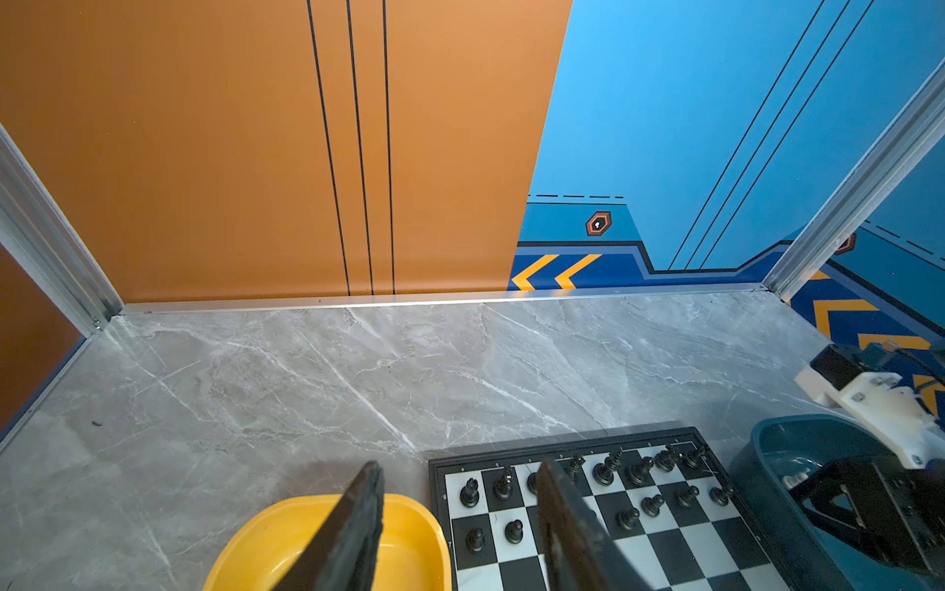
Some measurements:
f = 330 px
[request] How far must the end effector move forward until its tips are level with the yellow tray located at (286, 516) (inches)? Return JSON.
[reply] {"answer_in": 3.8}
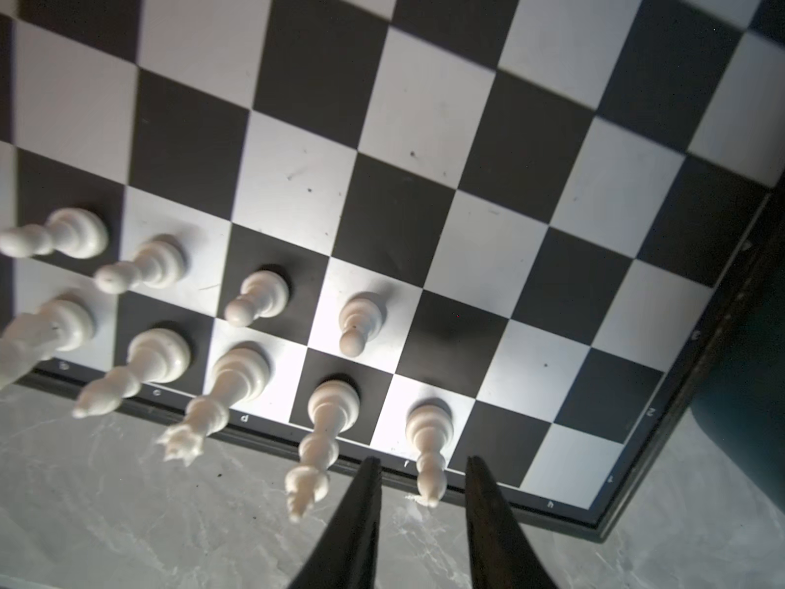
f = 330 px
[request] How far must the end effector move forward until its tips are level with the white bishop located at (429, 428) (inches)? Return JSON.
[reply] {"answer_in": 1.2}
